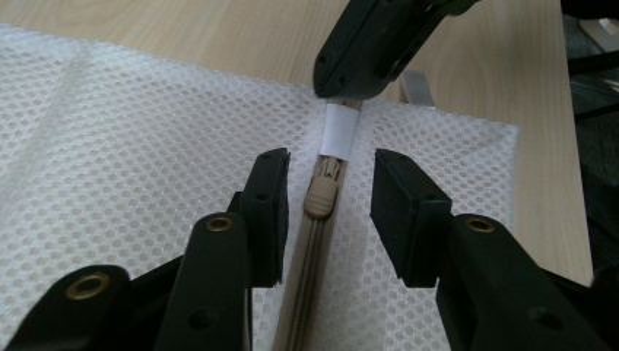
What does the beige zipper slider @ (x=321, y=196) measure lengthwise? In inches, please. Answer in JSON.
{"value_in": 1.1}
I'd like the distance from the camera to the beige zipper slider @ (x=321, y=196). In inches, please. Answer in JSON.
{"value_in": 5.1}
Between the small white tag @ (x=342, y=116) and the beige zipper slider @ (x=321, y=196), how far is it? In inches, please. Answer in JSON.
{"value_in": 1.6}
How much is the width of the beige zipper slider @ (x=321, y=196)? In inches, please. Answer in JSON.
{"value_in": 0.4}
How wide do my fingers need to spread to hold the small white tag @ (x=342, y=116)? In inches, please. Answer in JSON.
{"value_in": 0.5}
